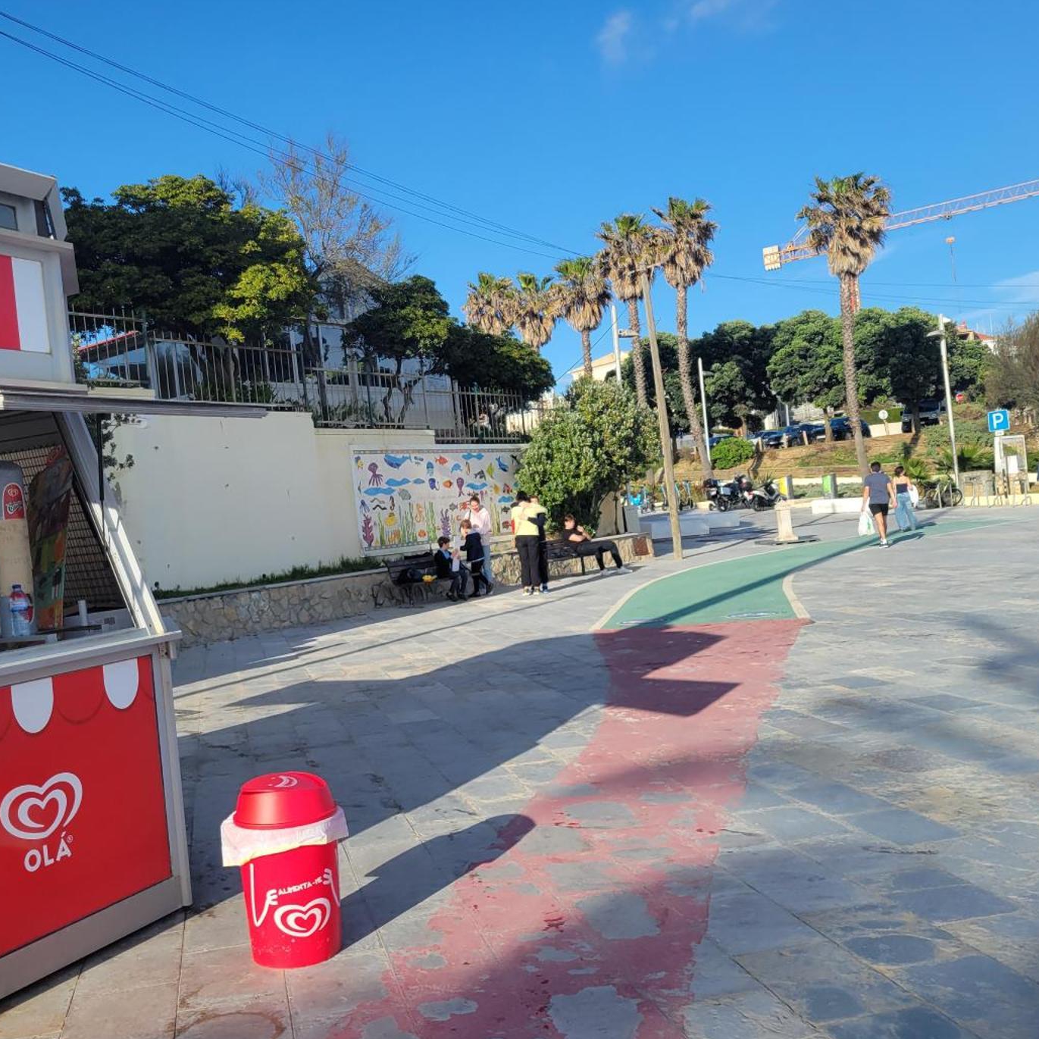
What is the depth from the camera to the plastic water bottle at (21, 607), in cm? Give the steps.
Opposite edges: (19, 583), (22, 637)
Actual span across the view: about 24.6 cm
Span in the image = sqrt((22 - 19)^2 + (637 - 583)^2) = 54 px
Focal length: about 1020 px
Distance from the camera = focal length * actual span / span in the image = 1020 * 24.6 / 54 = 464.7 cm
